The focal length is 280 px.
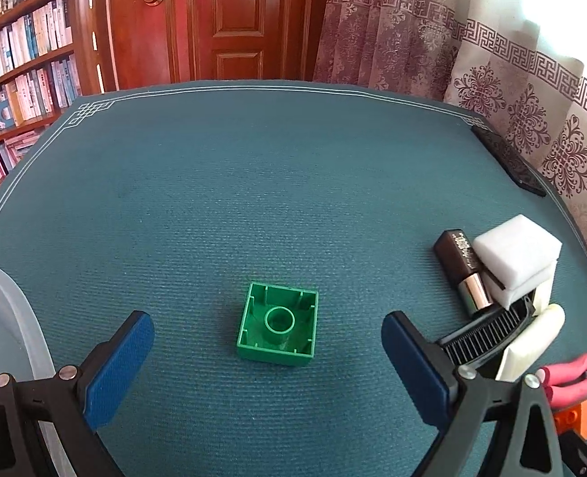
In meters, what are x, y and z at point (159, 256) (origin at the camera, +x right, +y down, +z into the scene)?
(-0.080, 0.011, 0.150)

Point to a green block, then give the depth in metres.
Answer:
(278, 336), 0.109 metres

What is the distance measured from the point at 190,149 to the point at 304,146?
0.343 ft

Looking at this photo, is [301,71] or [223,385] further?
[301,71]

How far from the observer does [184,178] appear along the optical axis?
198mm

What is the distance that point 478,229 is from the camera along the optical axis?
20.1 cm

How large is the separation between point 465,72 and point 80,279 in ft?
2.074

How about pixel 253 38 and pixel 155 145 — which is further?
pixel 253 38

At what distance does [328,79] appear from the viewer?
0.664m

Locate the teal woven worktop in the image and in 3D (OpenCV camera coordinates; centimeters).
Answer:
[227, 196], at (-4.7, -3.0, 18.9)

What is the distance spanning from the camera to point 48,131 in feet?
0.817

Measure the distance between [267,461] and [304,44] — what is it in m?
1.130

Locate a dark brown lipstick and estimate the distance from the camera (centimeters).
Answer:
(462, 270), 15.0 centimeters

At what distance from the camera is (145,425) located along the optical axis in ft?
0.294

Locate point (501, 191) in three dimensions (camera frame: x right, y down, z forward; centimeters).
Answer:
(24.7, -5.3, 25.2)

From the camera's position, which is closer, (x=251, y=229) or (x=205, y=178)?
(x=251, y=229)

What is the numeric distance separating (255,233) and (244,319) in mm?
71

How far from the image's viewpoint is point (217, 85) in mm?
344

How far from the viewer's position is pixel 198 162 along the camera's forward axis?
0.214 m

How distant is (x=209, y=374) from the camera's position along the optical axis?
0.112 meters

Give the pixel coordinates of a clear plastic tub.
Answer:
[4, 304]
